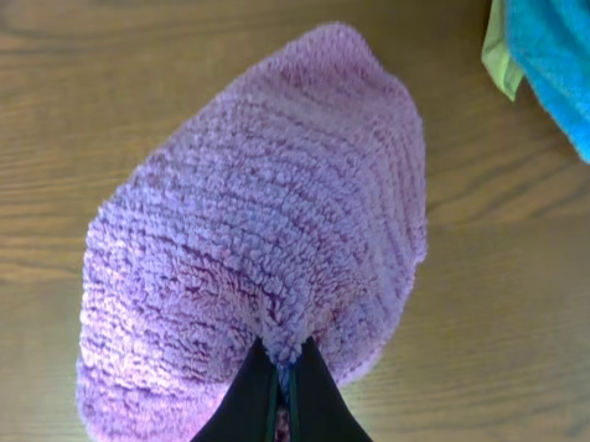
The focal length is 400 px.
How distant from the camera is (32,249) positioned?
0.358 metres

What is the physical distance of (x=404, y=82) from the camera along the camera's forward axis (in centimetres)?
33.3

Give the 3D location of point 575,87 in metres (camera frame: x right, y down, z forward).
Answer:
(0.197, -0.094, 0.286)

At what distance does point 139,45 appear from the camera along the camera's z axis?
0.348 meters

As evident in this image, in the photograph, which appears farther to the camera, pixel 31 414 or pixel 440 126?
pixel 31 414

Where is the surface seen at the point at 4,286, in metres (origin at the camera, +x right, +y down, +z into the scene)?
(-0.270, 0.061, 0.361)

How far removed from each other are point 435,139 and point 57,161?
0.331m

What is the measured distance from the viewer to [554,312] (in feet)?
1.080

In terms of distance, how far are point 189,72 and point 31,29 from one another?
6.12 inches

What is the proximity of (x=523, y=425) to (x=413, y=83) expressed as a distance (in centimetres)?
29.4

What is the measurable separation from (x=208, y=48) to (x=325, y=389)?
33.8 centimetres

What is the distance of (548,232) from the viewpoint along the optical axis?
32.8cm

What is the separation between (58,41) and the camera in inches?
13.88

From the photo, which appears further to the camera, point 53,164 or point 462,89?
point 53,164

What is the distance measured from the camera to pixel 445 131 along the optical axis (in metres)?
0.332

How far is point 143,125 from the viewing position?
1.145 feet

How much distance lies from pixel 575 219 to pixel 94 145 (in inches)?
16.12

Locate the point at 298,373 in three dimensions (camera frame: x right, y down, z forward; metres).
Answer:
(0.001, 0.027, 0.072)

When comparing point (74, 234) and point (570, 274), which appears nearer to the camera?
point (570, 274)

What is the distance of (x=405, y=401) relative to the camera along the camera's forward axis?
1.112 ft
